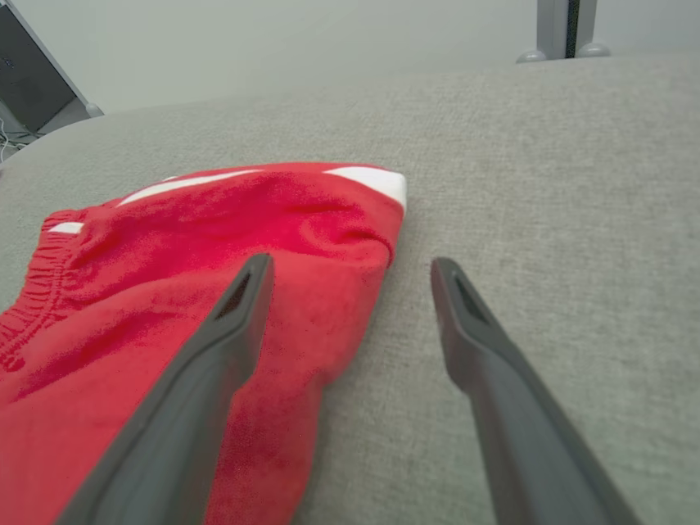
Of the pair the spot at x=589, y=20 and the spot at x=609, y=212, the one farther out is the spot at x=589, y=20.
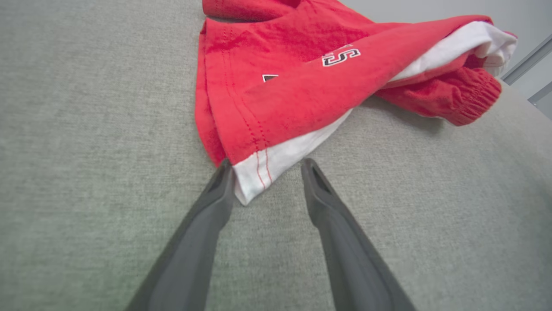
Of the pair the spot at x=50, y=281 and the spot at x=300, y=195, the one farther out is the spot at x=300, y=195.
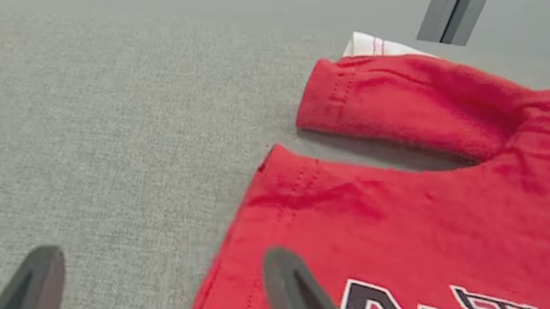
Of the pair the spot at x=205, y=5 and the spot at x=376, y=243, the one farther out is the spot at x=205, y=5.
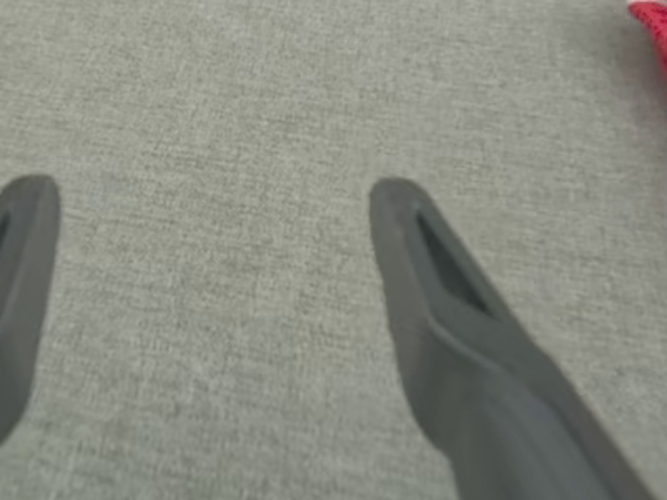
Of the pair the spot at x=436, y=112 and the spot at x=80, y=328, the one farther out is the spot at x=436, y=112.
